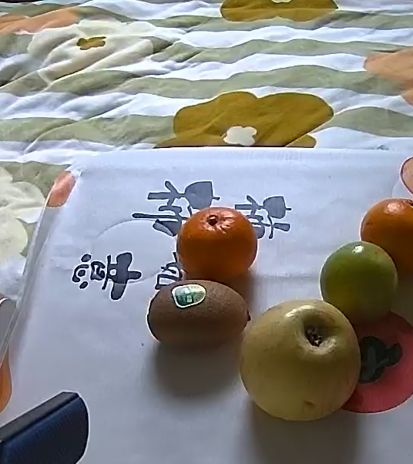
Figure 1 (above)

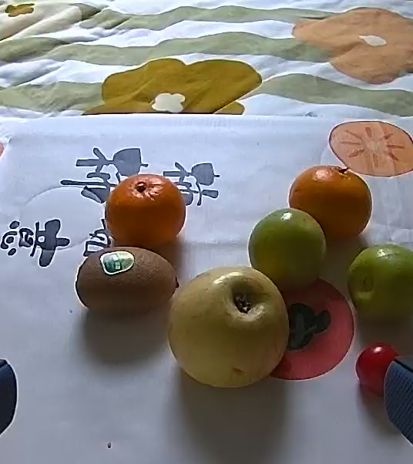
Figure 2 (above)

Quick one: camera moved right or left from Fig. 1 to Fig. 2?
right
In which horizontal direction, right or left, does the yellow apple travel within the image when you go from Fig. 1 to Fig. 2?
left
